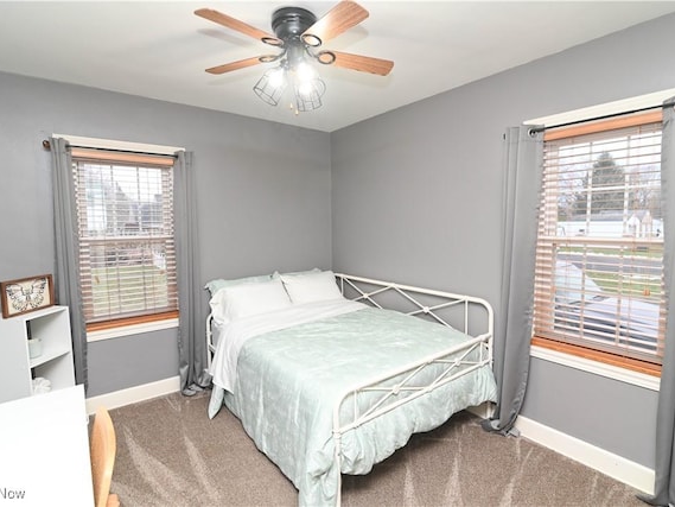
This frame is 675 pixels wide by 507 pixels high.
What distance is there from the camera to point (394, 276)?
339 centimetres

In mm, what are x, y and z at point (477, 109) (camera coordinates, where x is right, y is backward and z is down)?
(1003, -2654, -1028)

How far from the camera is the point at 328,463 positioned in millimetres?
1706

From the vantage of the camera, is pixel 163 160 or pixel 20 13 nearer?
pixel 20 13

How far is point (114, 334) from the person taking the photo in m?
2.90

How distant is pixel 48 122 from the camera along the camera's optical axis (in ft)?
8.49

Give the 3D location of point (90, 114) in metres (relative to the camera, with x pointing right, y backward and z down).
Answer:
(-1.81, -2.73, -1.02)

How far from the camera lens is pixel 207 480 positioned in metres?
2.10

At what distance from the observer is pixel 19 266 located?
2529 millimetres

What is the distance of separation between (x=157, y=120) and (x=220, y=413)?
7.75 ft

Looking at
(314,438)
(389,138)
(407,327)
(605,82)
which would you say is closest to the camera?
(314,438)

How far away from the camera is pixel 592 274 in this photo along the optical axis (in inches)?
86.9

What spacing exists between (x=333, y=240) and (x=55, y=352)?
2.58 m

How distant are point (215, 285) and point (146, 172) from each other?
3.53ft

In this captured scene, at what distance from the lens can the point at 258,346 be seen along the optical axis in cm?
244

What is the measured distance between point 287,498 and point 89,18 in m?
2.62

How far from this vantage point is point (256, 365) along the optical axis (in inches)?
91.6

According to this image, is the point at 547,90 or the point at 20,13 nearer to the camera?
the point at 20,13

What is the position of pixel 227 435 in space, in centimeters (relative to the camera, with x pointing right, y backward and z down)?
(-75, -253, 124)

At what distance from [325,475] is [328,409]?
0.30 m

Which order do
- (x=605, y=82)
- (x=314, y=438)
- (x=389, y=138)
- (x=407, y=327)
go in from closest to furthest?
(x=314, y=438) < (x=605, y=82) < (x=407, y=327) < (x=389, y=138)

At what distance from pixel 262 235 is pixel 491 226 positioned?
2.08m

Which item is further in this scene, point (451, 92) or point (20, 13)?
point (451, 92)
